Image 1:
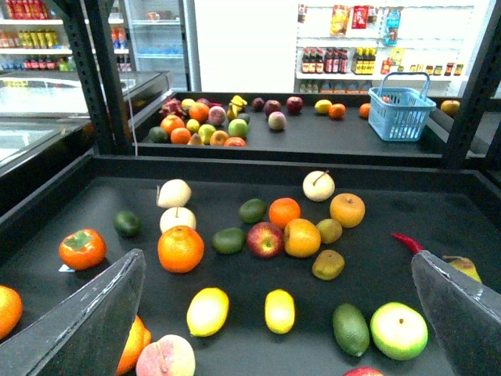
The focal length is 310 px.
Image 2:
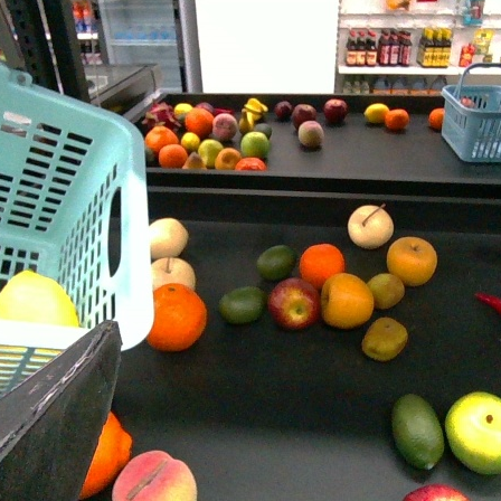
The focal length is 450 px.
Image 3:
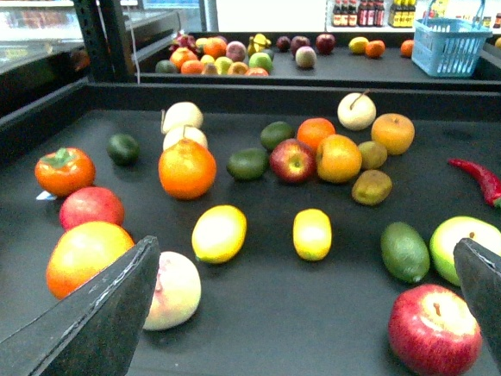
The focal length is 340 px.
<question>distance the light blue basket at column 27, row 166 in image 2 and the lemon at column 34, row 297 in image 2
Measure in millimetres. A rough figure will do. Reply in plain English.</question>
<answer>Around 173 mm, point to point.</answer>
